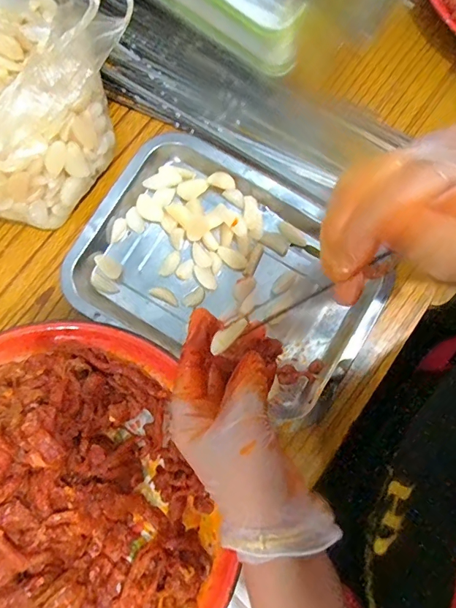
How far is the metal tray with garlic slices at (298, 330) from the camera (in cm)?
36.6
